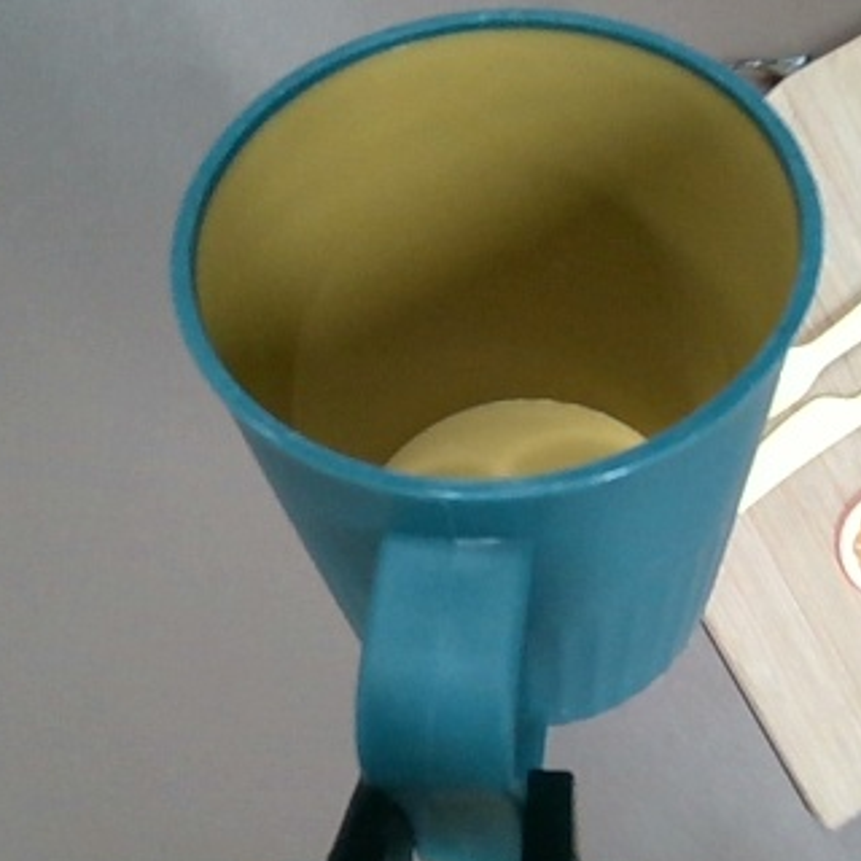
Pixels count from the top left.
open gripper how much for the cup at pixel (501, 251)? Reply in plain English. The real width of the cup at pixel (501, 251) is roughly 6.6 cm.
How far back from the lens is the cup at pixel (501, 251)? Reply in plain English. Seen from the camera, the cup at pixel (501, 251) lies at a depth of 16.8 cm.
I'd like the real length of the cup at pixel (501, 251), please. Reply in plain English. At full length, the cup at pixel (501, 251) measures close to 9.9 cm.
